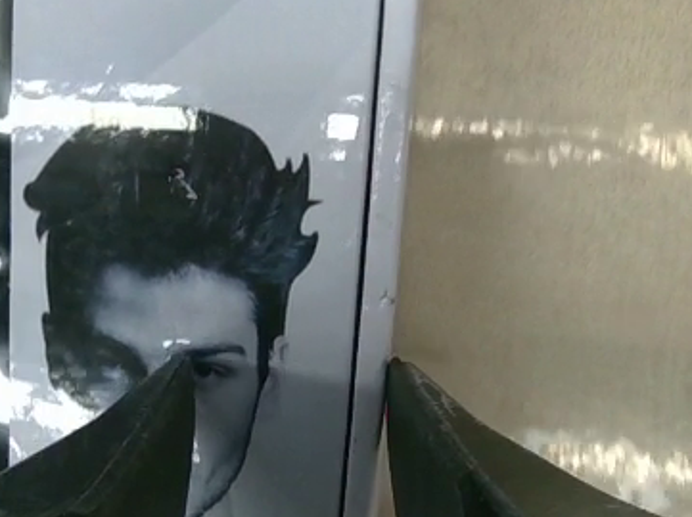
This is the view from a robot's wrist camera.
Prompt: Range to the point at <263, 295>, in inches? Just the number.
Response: 5.6

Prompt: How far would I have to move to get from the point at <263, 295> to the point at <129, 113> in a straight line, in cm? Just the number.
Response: 4.3

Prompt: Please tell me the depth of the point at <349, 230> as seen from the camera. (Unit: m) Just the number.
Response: 0.140

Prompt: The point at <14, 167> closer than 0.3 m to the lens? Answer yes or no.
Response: yes

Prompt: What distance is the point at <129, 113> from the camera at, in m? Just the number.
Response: 0.142

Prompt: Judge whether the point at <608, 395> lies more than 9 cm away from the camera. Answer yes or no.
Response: yes

